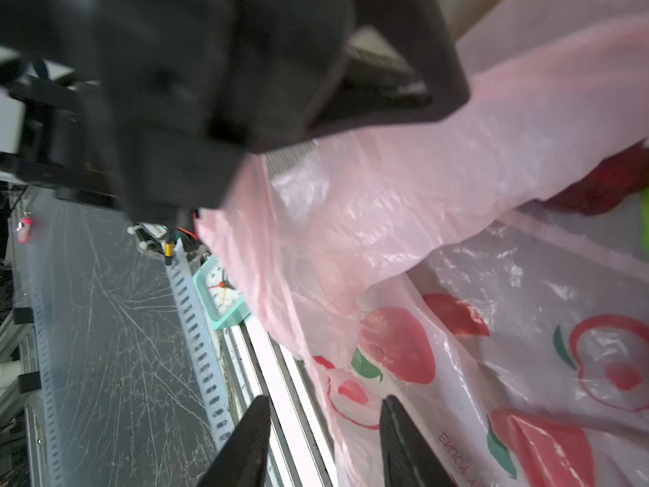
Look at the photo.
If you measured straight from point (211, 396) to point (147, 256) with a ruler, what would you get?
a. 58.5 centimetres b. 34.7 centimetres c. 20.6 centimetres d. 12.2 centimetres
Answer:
c.
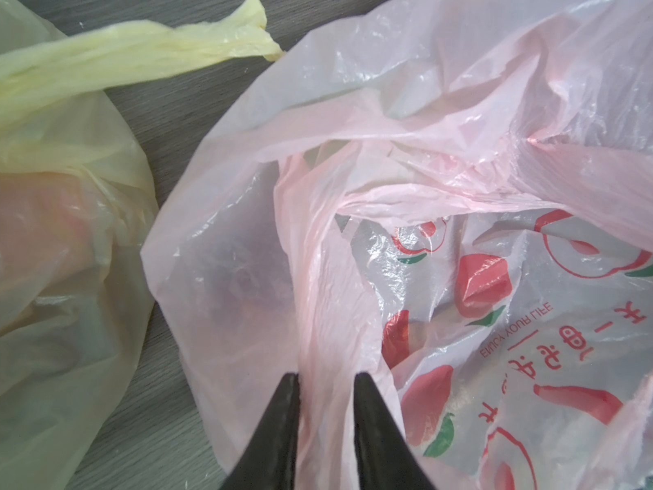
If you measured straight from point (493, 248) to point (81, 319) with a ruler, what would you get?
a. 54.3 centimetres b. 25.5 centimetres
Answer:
b.
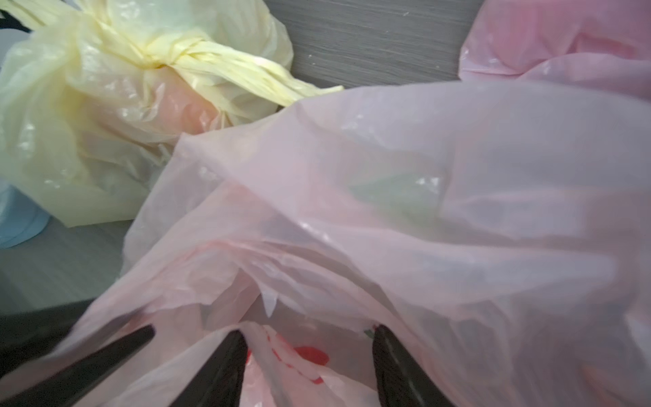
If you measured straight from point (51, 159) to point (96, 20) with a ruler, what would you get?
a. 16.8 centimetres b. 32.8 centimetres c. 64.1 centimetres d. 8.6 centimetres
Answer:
d.
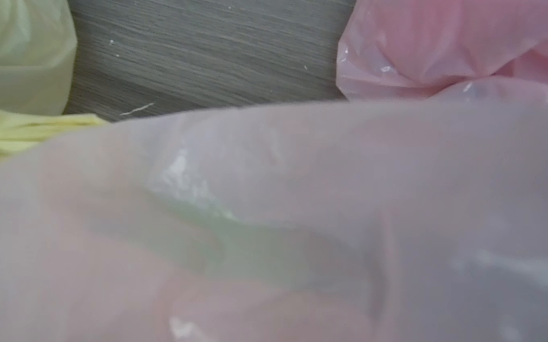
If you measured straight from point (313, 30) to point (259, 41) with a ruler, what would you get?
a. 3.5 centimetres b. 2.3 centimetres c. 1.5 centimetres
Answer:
a.
